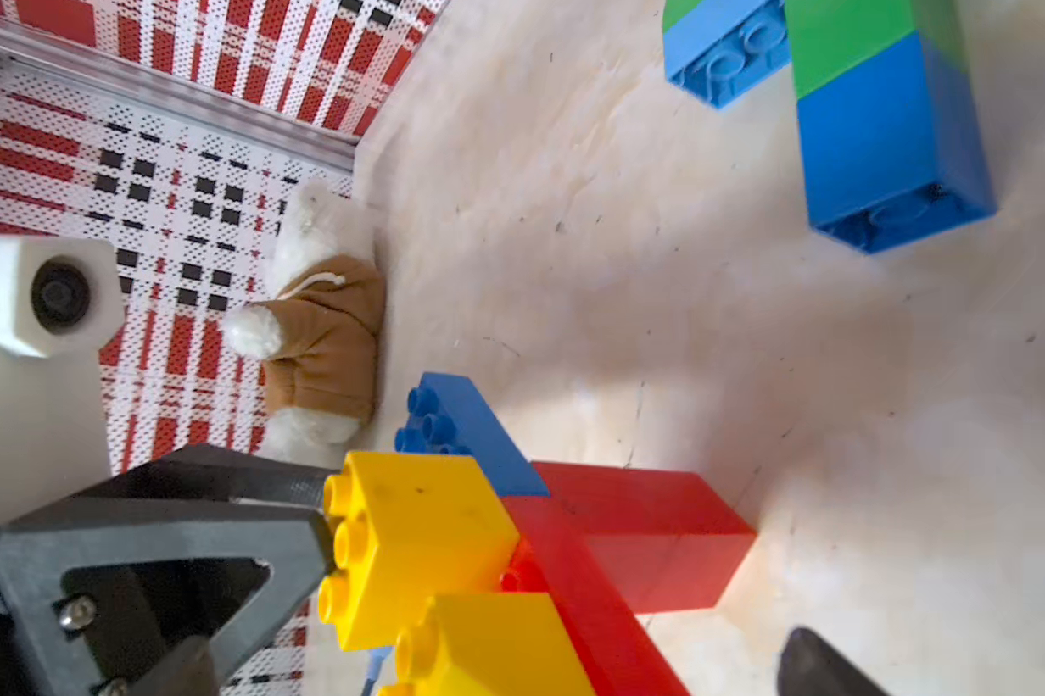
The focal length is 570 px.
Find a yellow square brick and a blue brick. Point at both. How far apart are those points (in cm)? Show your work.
Yellow square brick: pixel (426, 535), depth ≈ 12.9 cm
Blue brick: pixel (896, 171), depth ≈ 14.0 cm
Difference across the image ≈ 13.9 cm
Depth difference = 14.0 - 12.9 = 1.1 cm
Total distance = √(difference across the image² + depth difference²) = √(13.9² + 1.1²) = 13.9 cm
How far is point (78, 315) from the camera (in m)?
0.17
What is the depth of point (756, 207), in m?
0.21
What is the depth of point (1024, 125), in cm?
14.5
